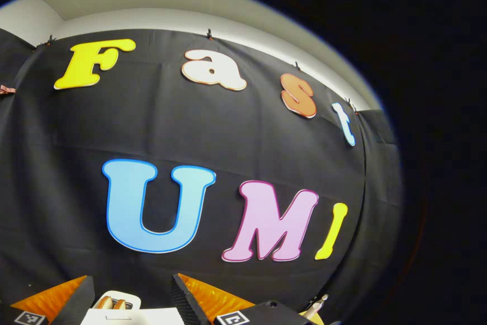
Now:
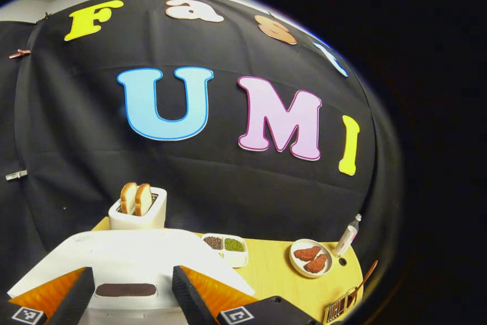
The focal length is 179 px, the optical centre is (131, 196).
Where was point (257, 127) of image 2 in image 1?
[245, 240]
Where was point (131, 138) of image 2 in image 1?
[109, 241]
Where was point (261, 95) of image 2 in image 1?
[260, 203]
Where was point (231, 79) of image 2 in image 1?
[233, 185]
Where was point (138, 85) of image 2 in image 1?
[125, 183]
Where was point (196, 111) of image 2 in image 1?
[186, 226]
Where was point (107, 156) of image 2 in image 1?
[79, 255]
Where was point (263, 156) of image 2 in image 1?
[243, 265]
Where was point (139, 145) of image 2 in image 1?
[116, 249]
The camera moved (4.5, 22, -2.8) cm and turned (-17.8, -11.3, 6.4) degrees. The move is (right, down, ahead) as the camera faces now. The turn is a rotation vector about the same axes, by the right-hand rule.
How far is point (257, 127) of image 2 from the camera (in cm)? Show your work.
Same point in image 1: (245, 240)
Lens distortion: too large to triangulate
Depth by eye ≈ 43.6 cm
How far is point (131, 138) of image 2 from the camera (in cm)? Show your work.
Same point in image 1: (109, 241)
Lens distortion: too large to triangulate
Depth by eye ≈ 59.0 cm
